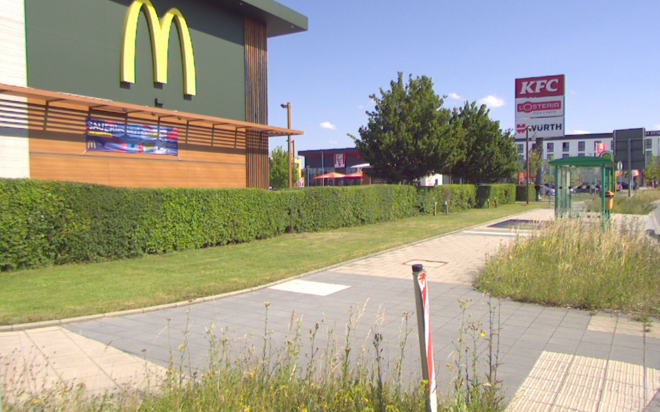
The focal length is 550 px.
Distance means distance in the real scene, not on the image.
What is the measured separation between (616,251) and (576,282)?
3.11 m

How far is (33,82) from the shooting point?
1573cm

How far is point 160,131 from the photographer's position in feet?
65.4

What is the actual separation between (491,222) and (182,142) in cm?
1231

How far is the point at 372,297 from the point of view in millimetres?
8123

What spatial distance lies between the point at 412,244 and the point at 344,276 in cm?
504

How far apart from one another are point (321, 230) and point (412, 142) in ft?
29.9

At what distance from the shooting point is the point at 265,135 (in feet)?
82.9

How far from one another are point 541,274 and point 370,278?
9.10ft

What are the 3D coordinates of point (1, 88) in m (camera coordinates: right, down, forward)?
(-8.43, -2.91, 13.95)

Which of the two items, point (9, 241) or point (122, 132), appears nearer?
point (9, 241)

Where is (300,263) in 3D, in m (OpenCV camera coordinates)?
(-0.61, 1.11, 11.07)

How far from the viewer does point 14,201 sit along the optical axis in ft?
31.6

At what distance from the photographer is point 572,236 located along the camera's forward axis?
38.2ft

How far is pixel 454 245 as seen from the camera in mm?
14386

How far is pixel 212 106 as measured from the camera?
2228cm

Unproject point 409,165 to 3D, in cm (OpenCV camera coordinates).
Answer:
(362, -179, 2552)

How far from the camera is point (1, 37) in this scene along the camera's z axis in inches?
98.7

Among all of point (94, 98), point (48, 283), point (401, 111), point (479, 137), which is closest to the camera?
point (48, 283)

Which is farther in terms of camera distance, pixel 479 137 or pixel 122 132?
pixel 479 137

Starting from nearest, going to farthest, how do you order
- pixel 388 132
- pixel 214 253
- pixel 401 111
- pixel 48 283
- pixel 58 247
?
pixel 48 283 → pixel 58 247 → pixel 214 253 → pixel 388 132 → pixel 401 111

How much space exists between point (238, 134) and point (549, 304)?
18.0 metres
